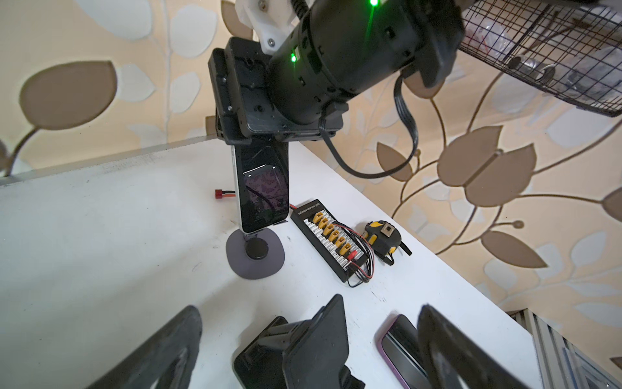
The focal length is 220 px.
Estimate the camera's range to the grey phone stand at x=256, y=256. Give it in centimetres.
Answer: 30.7 cm
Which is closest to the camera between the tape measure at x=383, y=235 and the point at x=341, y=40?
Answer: the point at x=341, y=40
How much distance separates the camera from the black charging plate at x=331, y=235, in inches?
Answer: 14.4 in
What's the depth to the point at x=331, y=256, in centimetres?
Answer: 34.6 cm
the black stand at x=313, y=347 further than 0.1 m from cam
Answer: yep
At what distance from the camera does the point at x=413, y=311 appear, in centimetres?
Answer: 34.9 cm
